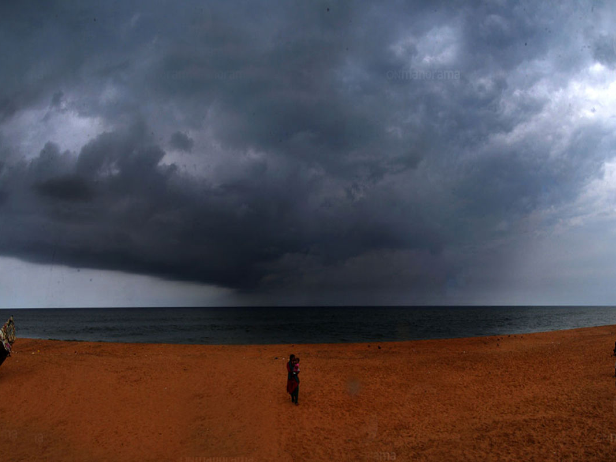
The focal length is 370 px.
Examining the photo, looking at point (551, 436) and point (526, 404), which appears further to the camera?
point (526, 404)

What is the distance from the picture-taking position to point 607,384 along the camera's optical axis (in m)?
15.4

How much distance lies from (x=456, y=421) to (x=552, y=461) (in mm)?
3317

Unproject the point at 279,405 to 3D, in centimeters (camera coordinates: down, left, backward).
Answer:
(676, 108, -1441)

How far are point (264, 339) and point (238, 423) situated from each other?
1441 inches

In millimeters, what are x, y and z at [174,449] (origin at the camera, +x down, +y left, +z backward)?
(6542, 3991, -11286)

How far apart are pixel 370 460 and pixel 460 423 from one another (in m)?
3.82

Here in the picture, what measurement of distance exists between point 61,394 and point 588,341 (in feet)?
119

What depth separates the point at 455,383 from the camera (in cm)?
1684

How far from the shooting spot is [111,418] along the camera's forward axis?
13403 millimetres

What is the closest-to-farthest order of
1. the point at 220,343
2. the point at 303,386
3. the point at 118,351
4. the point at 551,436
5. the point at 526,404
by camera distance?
the point at 551,436
the point at 526,404
the point at 303,386
the point at 118,351
the point at 220,343

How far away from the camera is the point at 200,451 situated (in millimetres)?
11064

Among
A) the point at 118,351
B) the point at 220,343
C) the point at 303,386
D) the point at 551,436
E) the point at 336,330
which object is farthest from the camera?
the point at 336,330

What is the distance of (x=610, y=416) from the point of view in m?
11.8

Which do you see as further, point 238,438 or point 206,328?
point 206,328

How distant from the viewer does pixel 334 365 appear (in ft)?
70.9

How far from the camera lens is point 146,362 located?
22242mm

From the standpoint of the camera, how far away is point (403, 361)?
22943mm

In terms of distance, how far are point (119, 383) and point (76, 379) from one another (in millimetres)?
2154

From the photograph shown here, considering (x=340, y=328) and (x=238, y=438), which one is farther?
(x=340, y=328)

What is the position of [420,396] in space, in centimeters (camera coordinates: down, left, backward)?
(682, -462, -1517)

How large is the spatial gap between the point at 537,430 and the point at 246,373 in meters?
13.1

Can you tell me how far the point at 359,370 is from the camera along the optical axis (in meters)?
20.2
